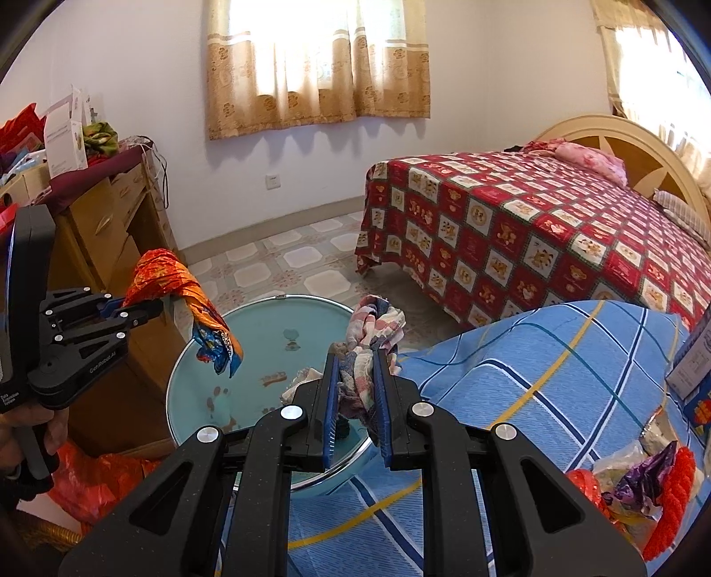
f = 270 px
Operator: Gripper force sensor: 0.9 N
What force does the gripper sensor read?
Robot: The gripper force sensor reads 0.9 N.
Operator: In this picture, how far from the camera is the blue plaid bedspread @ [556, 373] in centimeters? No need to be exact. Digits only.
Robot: 19
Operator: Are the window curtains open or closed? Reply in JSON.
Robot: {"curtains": "closed"}
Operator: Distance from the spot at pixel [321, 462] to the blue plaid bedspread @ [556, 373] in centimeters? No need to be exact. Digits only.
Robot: 24
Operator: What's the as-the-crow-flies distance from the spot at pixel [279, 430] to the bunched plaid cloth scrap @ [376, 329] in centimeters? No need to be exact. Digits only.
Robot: 8
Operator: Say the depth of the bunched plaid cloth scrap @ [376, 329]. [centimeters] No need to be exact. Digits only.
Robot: 13
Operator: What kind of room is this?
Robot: A bedroom
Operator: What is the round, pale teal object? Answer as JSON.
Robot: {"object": "basin"}
